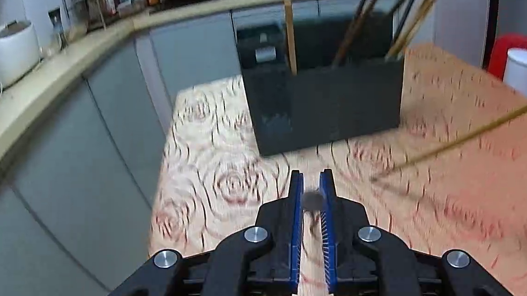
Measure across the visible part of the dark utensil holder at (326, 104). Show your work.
True span ≈ 20.5 cm
Opposite edges: (246, 96), (403, 64)
Apparent span = √((403 − 246)² + (96 − 64)²) = 160 px
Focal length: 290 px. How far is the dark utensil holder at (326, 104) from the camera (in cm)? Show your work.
Distance = focal length × true span / apparent span = 290 × 20.5 / 160 = 37.2 cm
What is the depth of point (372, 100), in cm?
38.0
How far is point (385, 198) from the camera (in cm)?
30.4
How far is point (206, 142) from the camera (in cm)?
42.5
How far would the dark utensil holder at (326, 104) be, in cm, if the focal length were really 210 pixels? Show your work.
Distance = focal length × true span / apparent span = 210 × 20.5 / 160 = 26.9 cm
